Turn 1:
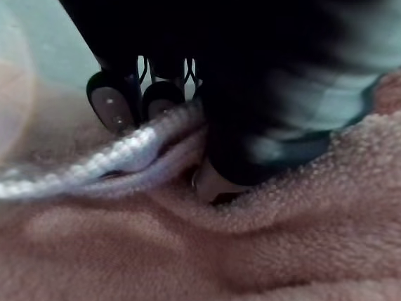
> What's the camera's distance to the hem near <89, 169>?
roughly 90 mm
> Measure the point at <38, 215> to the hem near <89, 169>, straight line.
roughly 43 mm
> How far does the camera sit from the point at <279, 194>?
roughly 78 mm
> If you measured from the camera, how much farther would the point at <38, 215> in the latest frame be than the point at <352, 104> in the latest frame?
roughly 59 mm
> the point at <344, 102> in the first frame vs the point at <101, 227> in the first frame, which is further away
the point at <101, 227> in the first frame
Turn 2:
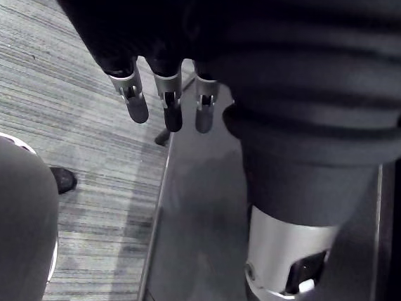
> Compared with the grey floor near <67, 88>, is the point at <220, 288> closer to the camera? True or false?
true
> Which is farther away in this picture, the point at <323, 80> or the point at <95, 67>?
the point at <95, 67>
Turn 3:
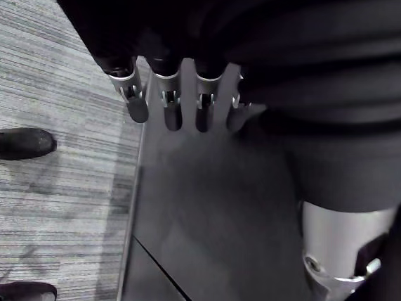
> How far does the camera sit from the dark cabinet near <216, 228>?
roughly 140 mm
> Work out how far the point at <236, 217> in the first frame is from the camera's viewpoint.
roughly 83 mm
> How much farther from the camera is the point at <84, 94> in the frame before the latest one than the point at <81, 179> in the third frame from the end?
503 mm
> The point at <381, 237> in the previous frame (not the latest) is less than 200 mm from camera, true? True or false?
true
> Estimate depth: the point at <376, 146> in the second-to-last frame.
roughly 43 mm
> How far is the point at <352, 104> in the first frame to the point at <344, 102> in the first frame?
roughly 3 mm
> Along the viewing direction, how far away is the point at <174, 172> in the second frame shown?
roughly 352 mm
